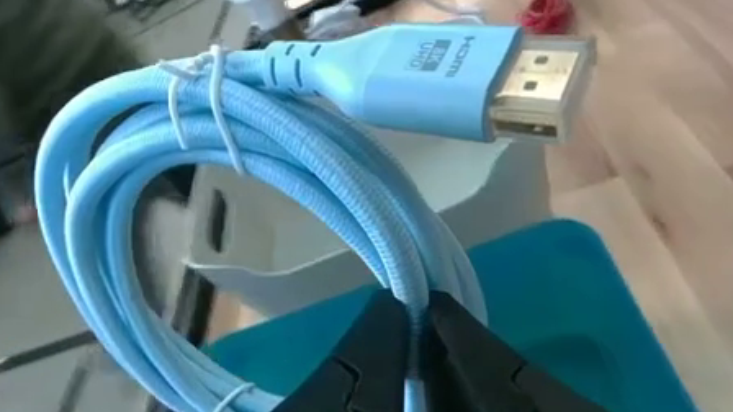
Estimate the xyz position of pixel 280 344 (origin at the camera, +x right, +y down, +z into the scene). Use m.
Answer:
(-0.040, 0.064, 0.242)

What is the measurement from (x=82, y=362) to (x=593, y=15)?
6.752ft

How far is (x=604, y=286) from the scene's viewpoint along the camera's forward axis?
0.208 meters

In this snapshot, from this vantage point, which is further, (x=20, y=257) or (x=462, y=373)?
(x=20, y=257)

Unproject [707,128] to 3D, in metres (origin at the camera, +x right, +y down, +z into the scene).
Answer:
(0.191, -0.043, 0.296)

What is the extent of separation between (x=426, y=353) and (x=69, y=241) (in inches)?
3.31

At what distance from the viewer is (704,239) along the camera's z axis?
0.251 meters

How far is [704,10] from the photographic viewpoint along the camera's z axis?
1.214 feet

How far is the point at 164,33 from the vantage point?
14.366 ft

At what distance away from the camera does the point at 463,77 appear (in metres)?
0.089

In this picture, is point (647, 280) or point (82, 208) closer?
point (82, 208)

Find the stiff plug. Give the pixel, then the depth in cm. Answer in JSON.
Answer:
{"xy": [498, 74], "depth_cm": 8.8}

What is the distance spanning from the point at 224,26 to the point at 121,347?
158.32 inches

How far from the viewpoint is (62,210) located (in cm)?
12.1

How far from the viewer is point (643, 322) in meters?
0.169

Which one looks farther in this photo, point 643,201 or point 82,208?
point 643,201

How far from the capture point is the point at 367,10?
24.44 inches

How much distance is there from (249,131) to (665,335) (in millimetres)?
209

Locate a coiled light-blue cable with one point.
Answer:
(251, 214)
